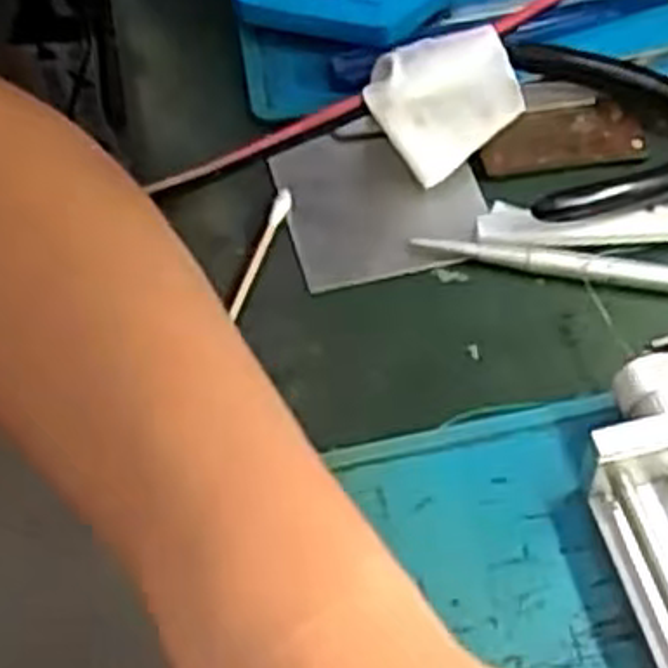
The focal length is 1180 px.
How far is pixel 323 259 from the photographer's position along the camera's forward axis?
1.263 feet

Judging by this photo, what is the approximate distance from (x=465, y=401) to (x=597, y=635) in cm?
8.1

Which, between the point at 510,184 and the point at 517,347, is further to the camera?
the point at 510,184

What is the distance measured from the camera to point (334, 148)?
418mm

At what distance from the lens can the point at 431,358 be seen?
14.23 inches

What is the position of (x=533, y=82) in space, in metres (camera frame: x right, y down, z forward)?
(0.072, -0.090, 0.413)

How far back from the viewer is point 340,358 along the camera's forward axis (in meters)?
0.363

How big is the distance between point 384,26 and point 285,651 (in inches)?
9.77

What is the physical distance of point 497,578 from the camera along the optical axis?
31.8cm

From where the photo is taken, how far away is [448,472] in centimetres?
33.7

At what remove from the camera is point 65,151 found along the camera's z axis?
0.343 metres

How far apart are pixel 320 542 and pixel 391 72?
0.582 ft

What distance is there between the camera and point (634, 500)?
0.319 metres

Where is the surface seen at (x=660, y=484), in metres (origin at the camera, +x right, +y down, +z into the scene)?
(0.091, 0.042, 0.323)

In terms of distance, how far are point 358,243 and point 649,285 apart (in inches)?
3.79

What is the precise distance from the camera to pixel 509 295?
374mm

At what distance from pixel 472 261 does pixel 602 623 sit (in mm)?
126

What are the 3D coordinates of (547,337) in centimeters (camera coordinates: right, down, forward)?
(6.7, 0.1, 36.6)

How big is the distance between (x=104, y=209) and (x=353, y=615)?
135 mm
